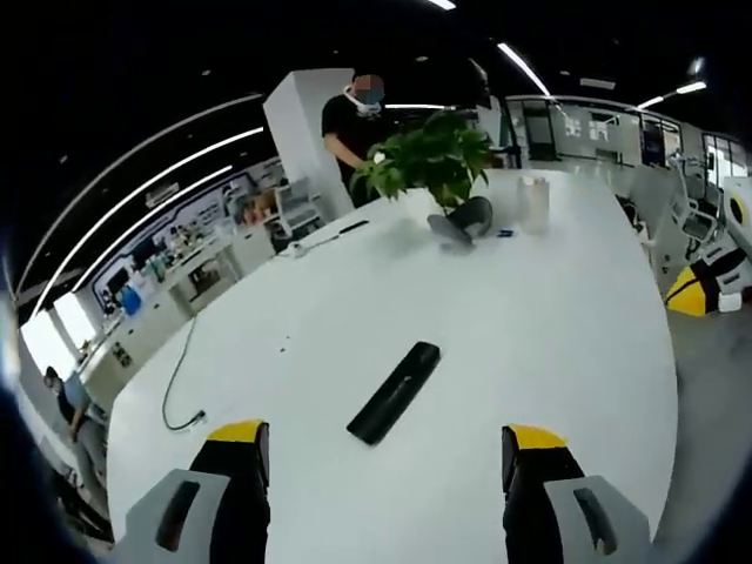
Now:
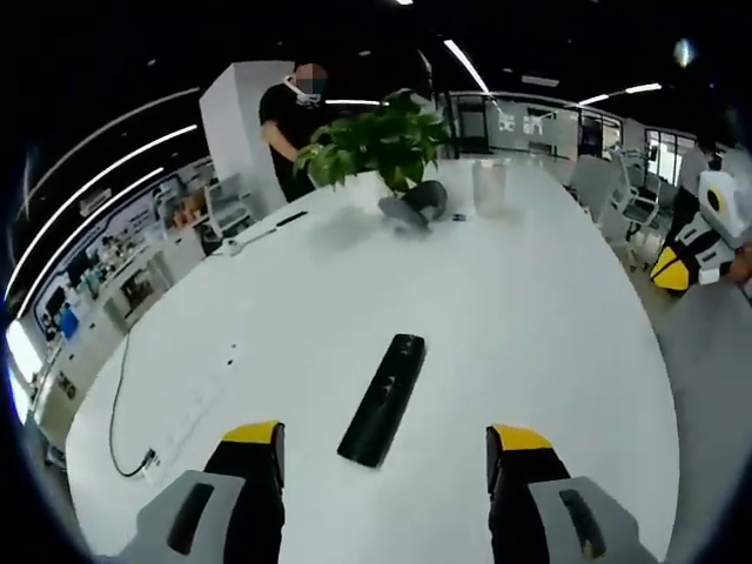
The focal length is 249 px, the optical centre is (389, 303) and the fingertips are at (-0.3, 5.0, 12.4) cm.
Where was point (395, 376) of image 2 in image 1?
[408, 376]
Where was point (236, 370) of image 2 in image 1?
[286, 358]
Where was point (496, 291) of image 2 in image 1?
[521, 309]
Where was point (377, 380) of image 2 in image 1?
[392, 378]
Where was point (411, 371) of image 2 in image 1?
[423, 373]
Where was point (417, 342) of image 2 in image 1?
[434, 350]
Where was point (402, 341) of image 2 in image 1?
[421, 348]
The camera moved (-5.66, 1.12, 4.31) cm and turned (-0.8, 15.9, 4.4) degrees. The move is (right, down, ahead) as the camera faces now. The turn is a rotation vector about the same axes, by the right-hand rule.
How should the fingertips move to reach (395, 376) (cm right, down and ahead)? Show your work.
In image 1: (408, 376)
Lens distortion: small
With the camera's turn undone = (408, 376) rotated by (0.8, -15.9, -4.4) degrees = (344, 374)
Shift in x = 344 - 395 = -51 px
Pixels from centre = 344 - 389 = -45 px
Depth = (focal length * move right - pixels from centre * move ahead) / shift = (249 * (-5.66) - (-45) * 4.31) / (-51) = (-1409.34 - (-193.95)) / (-51) = -1215.39 / (-51) = 23.8 cm
Right of the camera: about 0.6 cm
Down from the camera: about 7.2 cm
From the fingertips = (right, down, depth) - fingertips = (0.6, 7.2, 23.8) - (-0.3, 5.0, 12.4) = (0.9, 2.2, 11.4) cm
Between the fingers? no
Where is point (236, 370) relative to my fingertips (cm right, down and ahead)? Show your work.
In image 1: (286, 358)
Lens distortion: too large to triangulate
Depth by eye: about 28.8 cm
Right of the camera: about -21.1 cm
Down from the camera: about 9.2 cm
From the fingertips = (right, down, depth) - fingertips = (-21.1, 9.2, 28.8) - (-0.3, 5.0, 12.4) = (-20.8, 4.2, 16.4) cm
Between the fingers? no
